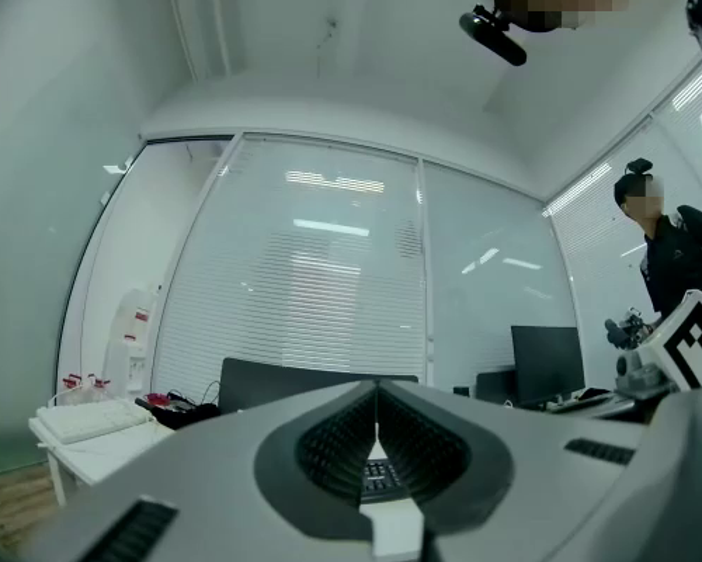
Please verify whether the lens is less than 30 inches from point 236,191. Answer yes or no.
No
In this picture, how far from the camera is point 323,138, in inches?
Point 323,138 sits about 48.0 inches away.
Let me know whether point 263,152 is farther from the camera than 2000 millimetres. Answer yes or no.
No
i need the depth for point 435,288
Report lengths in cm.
I'd say 98.7 centimetres.
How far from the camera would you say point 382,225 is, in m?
1.096 metres.
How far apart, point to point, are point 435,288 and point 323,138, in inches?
I'd say 45.6 inches.
